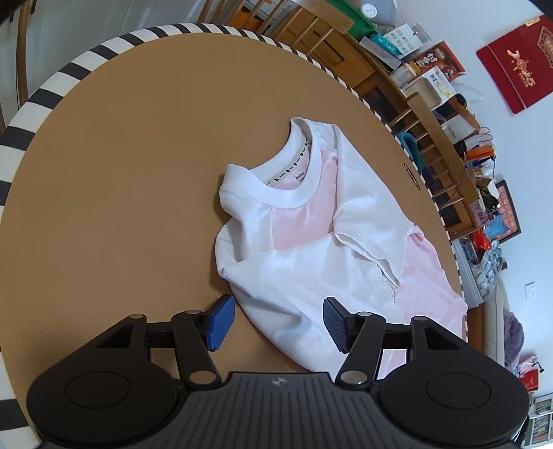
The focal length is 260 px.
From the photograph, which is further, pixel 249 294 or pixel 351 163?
pixel 351 163

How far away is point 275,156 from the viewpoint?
250 millimetres

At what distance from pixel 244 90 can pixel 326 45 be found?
0.75m

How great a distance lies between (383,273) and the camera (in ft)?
0.99

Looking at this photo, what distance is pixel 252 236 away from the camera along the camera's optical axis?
0.19m

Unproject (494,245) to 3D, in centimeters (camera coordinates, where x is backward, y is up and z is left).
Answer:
(-113.5, -2.9, -128.4)

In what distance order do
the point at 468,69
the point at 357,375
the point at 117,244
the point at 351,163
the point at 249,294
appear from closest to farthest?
the point at 357,375, the point at 117,244, the point at 249,294, the point at 351,163, the point at 468,69

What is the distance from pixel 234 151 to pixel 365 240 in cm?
17.9

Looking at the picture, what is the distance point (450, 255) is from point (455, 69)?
824mm

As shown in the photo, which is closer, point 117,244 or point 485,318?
point 117,244

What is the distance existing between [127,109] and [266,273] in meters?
0.17

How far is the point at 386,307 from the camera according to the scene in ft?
0.90

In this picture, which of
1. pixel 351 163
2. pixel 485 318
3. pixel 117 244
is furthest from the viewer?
pixel 485 318

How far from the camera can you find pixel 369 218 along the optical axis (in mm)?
316

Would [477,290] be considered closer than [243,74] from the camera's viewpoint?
No

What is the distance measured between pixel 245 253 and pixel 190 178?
70 millimetres

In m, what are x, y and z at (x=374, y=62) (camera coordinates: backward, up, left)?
(-0.706, 0.637, -0.336)

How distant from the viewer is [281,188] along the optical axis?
24.0cm

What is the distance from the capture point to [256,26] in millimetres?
766

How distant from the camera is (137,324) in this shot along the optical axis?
0.08 m

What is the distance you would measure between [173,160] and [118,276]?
96 mm

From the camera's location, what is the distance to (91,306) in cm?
11.0

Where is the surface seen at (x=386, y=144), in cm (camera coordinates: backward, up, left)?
(-51.2, 21.6, -23.8)
